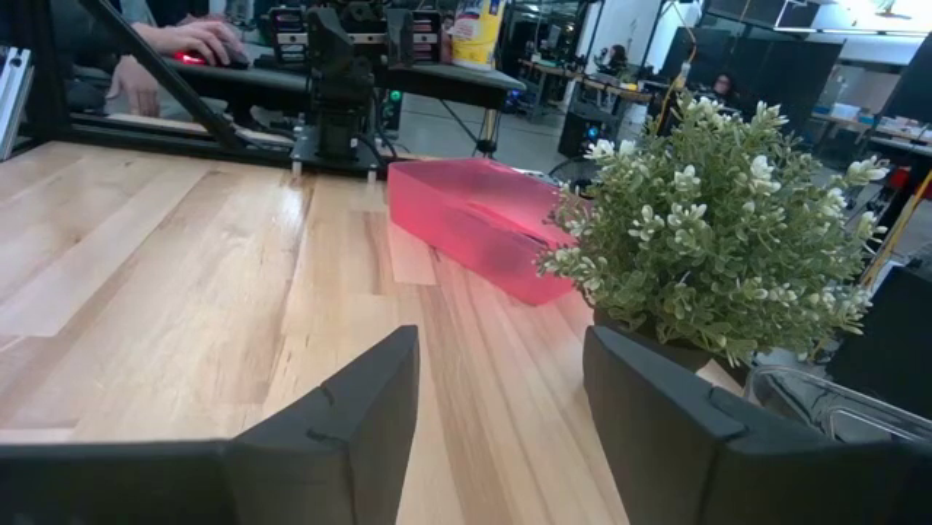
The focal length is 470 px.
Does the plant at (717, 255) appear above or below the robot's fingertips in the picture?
Above.
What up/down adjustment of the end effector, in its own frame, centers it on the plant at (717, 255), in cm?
Down 2.1 centimetres.
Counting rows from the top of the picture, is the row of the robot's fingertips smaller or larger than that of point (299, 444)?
Smaller.
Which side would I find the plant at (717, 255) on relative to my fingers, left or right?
Right.
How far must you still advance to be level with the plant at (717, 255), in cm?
12.3 centimetres.
